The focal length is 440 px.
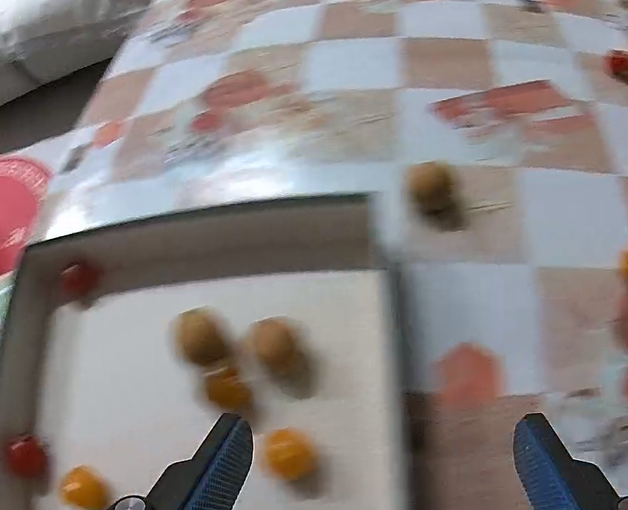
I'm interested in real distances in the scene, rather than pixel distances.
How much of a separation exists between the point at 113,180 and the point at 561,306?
11.25 inches

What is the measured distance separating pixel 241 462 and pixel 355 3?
356 mm

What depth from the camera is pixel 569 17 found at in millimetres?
295

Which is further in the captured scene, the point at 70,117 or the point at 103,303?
the point at 70,117

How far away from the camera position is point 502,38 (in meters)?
0.286

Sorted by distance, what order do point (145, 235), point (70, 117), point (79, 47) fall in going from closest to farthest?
1. point (145, 235)
2. point (79, 47)
3. point (70, 117)

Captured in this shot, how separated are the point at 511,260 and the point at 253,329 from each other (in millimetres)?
128

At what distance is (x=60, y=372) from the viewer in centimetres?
21.7

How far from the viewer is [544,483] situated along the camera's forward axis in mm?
80

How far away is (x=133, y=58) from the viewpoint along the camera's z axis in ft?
1.177

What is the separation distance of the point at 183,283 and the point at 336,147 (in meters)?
0.116

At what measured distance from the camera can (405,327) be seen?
19.7 centimetres

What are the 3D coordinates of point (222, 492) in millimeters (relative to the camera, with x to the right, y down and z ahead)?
(-23, 55, 91)

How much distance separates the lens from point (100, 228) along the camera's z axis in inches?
8.49

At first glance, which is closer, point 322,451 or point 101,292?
point 322,451

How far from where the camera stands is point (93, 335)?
224 mm

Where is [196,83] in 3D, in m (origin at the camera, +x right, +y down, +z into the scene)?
(-0.093, -0.132, 0.314)
